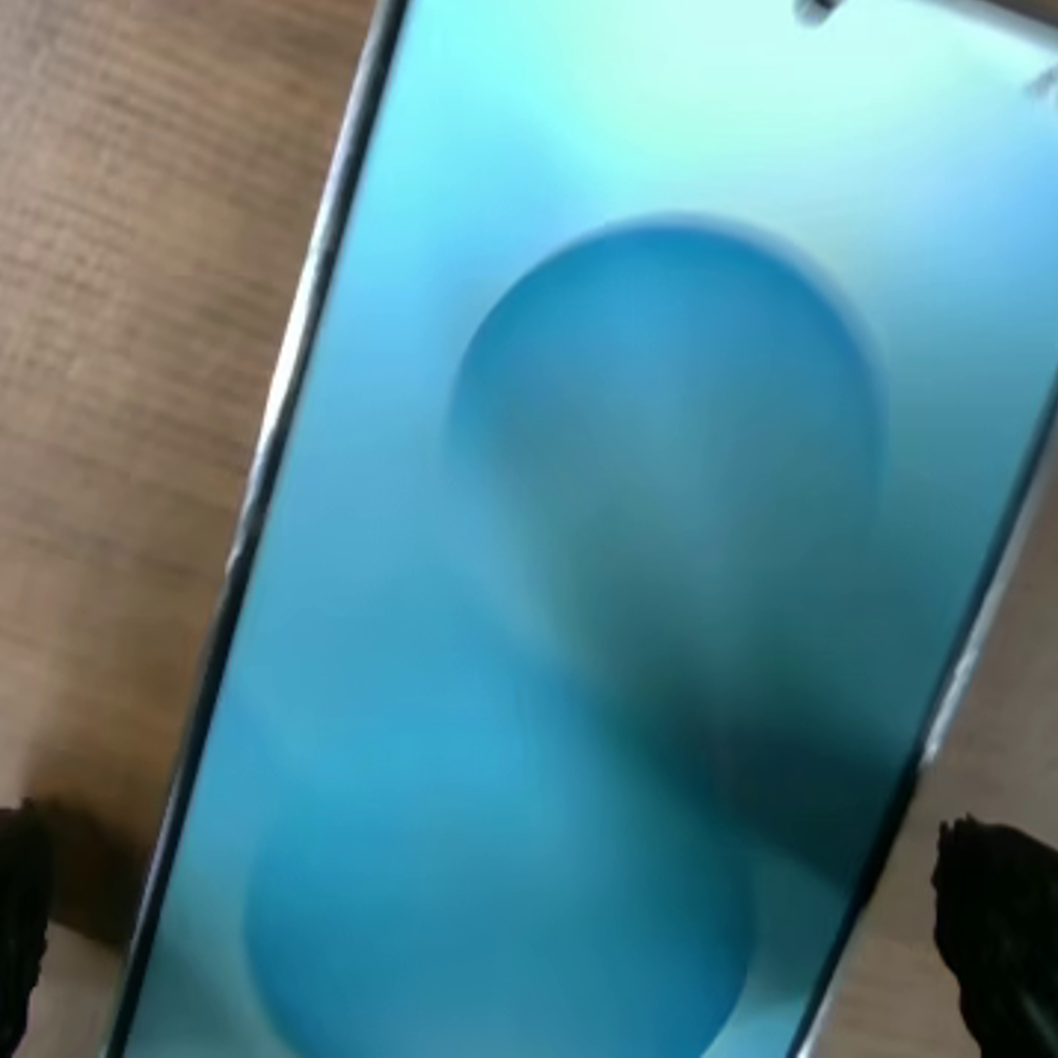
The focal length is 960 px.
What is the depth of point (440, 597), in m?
0.091
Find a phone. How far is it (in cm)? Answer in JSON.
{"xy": [724, 241], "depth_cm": 8.5}
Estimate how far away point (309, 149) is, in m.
0.090
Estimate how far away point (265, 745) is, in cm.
9.3
